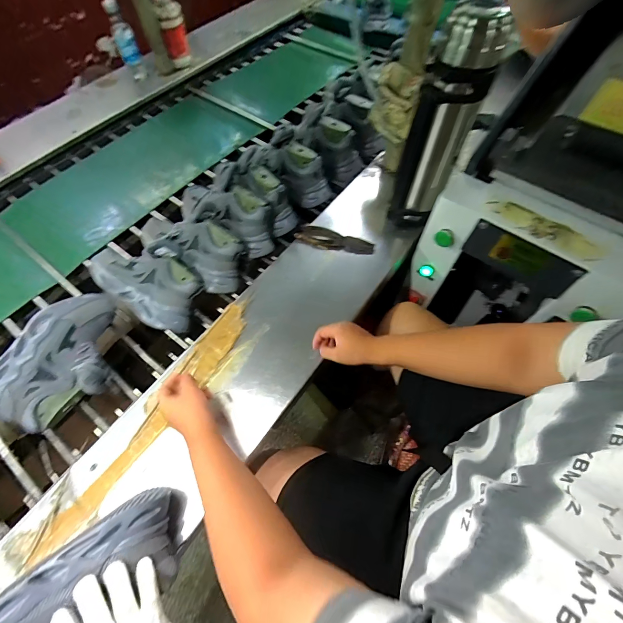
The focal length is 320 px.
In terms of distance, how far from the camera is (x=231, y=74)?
1.411 m

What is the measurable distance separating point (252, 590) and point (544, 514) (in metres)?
0.271

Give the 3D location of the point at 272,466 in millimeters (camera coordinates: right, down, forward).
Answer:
(-74, 291, 593)

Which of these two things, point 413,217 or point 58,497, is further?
point 413,217

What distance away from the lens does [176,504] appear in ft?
1.736

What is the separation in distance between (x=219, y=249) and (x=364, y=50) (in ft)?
4.535

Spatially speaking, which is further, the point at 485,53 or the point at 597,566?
the point at 485,53

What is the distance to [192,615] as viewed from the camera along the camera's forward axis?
103.9 centimetres

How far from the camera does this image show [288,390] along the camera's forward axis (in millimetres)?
630

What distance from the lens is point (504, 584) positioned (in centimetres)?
17.6

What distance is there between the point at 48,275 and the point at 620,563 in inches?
42.24

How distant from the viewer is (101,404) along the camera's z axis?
95.9 centimetres

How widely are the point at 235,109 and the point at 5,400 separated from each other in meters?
1.128

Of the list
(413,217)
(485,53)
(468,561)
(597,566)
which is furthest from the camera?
(413,217)

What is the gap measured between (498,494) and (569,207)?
0.628 metres

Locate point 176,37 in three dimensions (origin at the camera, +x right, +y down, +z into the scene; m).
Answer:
(-0.528, -1.074, 1.239)

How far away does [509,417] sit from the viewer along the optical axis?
34.2cm

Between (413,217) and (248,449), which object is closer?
(248,449)

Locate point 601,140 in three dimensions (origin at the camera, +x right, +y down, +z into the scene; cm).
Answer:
(48.7, -28.8, 53.0)

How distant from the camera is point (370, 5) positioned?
1429mm

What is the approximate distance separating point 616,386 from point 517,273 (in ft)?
1.567

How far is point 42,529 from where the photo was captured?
51.7cm

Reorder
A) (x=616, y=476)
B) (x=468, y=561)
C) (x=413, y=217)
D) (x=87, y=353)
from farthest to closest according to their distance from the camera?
(x=413, y=217) → (x=87, y=353) → (x=468, y=561) → (x=616, y=476)
